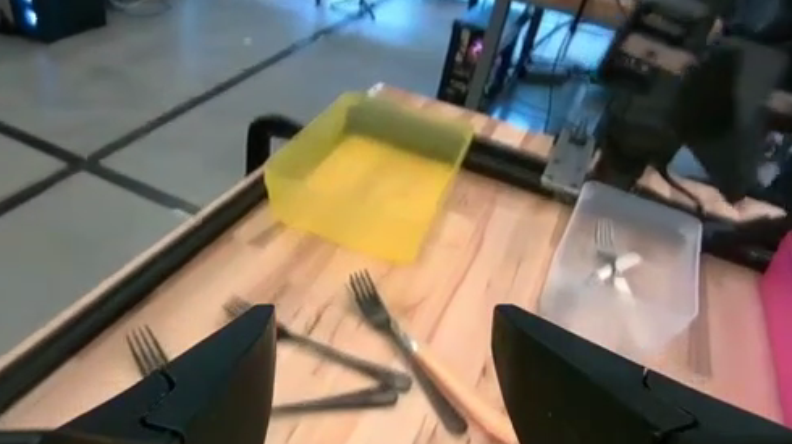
displacement to the orange-handled fork at pixel (421, 376), fingertip origin, gripper axes
Round it. Don't use digits. -> two inches right, eight inches down, eleven inches forward
